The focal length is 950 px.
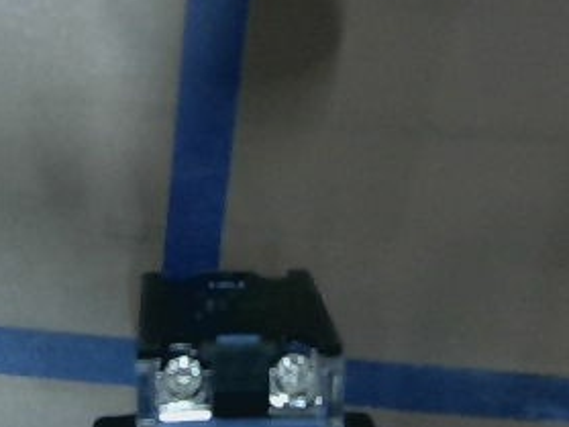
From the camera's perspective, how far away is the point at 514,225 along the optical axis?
0.171m

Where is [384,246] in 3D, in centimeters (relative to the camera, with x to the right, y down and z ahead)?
(1.7, 0.6, 17.0)

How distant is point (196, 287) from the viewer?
0.523ft

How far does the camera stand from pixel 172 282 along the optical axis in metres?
0.162

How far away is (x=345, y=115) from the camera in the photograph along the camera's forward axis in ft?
0.523

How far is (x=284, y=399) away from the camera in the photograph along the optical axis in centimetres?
14.2

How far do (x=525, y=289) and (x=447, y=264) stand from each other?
15 millimetres

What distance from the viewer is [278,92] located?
15.7cm

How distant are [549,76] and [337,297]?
52 mm

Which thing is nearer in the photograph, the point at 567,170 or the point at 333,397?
the point at 333,397

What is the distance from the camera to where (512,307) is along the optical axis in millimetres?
177

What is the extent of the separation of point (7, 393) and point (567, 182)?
0.348ft

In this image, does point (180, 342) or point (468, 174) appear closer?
point (180, 342)

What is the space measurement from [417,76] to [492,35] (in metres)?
0.013

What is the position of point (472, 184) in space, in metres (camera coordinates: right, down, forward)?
(0.032, -0.005, 0.167)

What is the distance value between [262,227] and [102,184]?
29mm

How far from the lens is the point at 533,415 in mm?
186

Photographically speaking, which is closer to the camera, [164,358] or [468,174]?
[164,358]

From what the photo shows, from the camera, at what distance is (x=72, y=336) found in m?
0.170

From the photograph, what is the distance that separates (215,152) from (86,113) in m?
0.023

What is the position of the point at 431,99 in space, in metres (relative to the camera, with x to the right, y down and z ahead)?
(0.024, -0.019, 0.160)
